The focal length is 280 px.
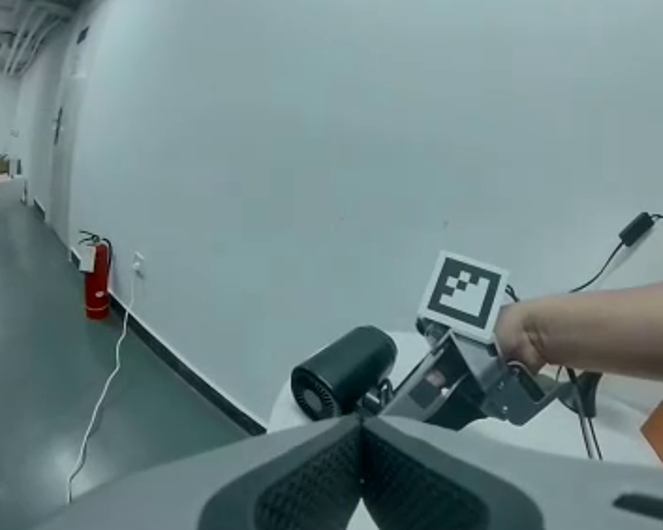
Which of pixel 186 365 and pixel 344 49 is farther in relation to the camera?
pixel 186 365

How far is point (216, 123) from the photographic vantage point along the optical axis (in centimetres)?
89.8

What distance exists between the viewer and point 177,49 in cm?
98.8

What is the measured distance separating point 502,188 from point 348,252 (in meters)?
0.390

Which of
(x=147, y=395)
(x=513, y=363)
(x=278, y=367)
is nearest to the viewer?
(x=513, y=363)

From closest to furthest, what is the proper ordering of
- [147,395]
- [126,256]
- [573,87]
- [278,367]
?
[573,87] < [278,367] < [147,395] < [126,256]

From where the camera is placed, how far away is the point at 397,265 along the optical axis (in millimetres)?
657

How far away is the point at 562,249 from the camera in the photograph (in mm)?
473

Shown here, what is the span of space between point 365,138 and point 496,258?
416 millimetres

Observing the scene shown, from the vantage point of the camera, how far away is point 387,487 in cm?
8.0

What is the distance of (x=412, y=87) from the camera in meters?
0.587

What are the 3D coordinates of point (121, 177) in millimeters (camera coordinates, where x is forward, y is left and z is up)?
(1278, 1078, 454)

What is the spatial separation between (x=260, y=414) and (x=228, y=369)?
0.210 metres

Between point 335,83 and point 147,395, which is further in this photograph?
point 147,395

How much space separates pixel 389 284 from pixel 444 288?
44.9 cm

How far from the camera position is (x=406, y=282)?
65.1 centimetres

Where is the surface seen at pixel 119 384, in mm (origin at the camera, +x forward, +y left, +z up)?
(1134, 1023, -545)

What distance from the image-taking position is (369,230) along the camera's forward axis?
2.239 ft

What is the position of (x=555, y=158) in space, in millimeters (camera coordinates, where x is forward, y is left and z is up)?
(460, -448, 227)

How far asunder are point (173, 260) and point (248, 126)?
618 mm

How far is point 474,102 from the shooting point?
526 mm

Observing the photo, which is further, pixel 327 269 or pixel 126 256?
pixel 126 256

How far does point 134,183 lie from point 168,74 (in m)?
0.513
